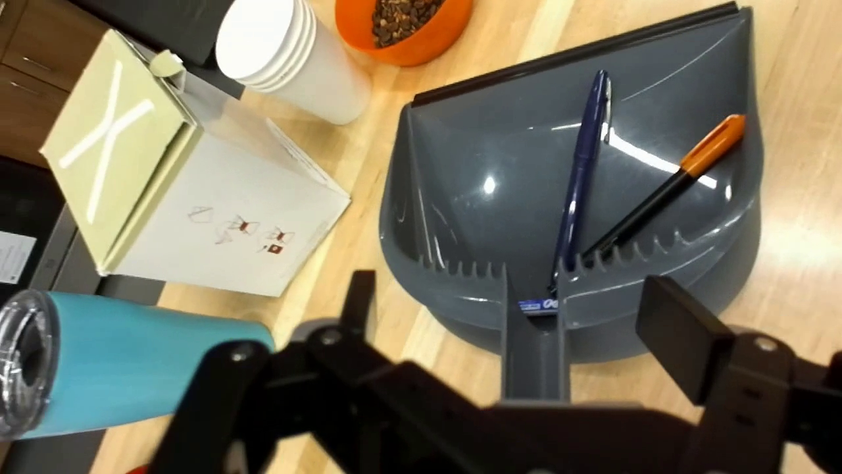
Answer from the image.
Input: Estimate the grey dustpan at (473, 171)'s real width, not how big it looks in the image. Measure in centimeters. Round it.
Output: about 19 centimeters
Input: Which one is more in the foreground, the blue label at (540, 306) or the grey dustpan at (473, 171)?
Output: the blue label
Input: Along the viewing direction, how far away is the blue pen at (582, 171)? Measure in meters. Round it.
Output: about 0.31 meters
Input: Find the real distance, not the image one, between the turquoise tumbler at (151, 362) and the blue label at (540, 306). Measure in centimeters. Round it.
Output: about 26 centimeters
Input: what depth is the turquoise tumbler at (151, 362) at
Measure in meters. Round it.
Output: about 0.32 meters
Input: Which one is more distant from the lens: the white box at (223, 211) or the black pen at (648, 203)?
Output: the white box
